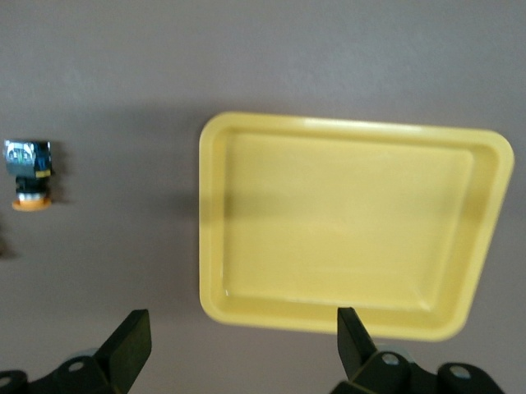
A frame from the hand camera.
Quick one: in the hand's frame, is the yellow tray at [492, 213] up or down from the tool line, and how far (centimetres)?
Answer: 2.1 cm up.
how much further does the gripper need to advance to be level with the yellow tray
I need it in centimetres.
Answer: 18.4 cm.
How much left-right adjustment before the fingers are lined up with the yellow tray (centimetres)?
Answer: 26.3 cm to the right.
